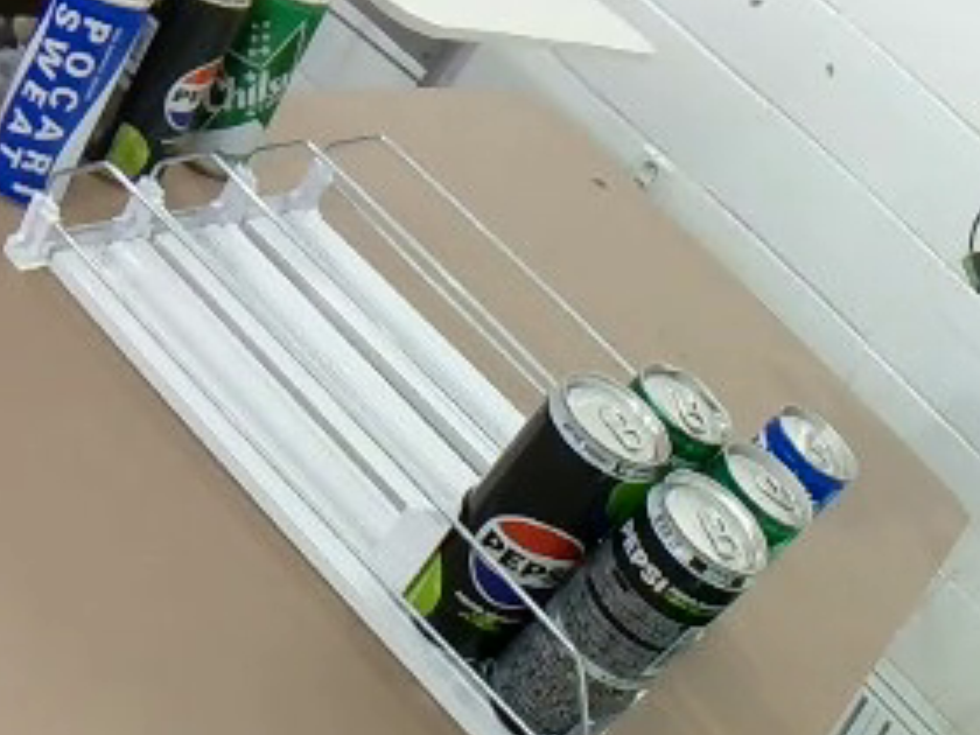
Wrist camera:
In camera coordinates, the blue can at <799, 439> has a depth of 620 mm.
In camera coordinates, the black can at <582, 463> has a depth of 497 mm.
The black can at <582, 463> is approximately 50 mm in width.
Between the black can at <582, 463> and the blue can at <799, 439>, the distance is 168 mm.
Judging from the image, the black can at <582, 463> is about 136 mm long.
